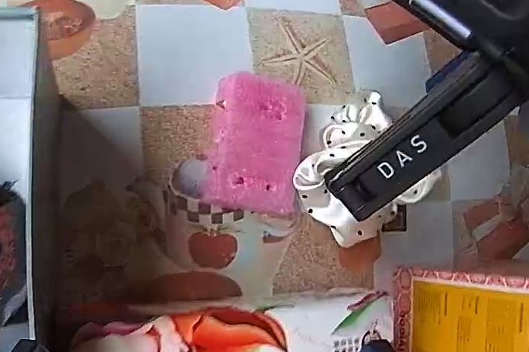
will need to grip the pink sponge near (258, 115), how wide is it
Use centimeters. about 4.7 centimetres
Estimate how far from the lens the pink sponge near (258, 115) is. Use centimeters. about 23.6 centimetres
